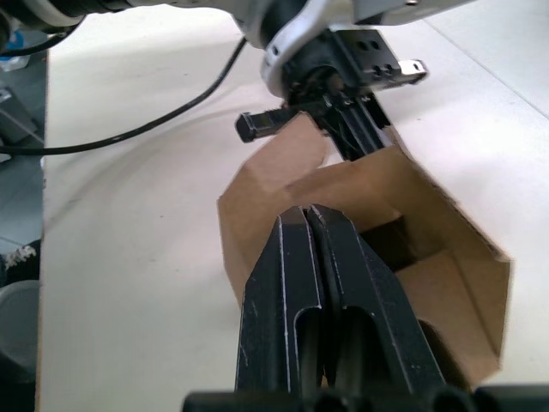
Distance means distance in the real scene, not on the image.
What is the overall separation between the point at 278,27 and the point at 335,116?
52mm

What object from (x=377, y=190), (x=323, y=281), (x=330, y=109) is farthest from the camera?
(x=330, y=109)

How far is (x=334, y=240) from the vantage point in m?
0.073

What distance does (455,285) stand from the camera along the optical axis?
0.093m

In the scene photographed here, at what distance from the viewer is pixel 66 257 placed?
0.192 metres

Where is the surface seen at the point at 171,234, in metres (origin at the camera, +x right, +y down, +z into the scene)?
(-0.062, 0.017, 0.200)

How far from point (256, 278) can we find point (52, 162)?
0.225 metres

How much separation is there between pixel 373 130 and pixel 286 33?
60mm

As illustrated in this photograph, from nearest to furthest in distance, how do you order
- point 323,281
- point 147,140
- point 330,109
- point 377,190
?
point 323,281 → point 377,190 → point 330,109 → point 147,140

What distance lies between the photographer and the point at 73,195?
216 millimetres

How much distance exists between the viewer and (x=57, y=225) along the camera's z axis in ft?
0.668

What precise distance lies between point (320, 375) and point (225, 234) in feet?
0.226

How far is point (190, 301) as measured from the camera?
17.6 centimetres

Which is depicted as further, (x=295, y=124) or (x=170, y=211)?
(x=170, y=211)

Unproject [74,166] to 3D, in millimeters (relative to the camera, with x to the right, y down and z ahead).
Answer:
(-138, -27, 229)

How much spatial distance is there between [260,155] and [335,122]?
68mm

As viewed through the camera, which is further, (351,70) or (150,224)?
(150,224)

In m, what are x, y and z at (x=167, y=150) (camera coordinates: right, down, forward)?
(-0.076, -0.039, 0.237)

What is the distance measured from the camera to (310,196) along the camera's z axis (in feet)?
0.356

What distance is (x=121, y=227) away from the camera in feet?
0.669

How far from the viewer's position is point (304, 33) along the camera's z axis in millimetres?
146

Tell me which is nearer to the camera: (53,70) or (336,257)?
(336,257)

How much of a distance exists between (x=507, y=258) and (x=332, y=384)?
0.052 m
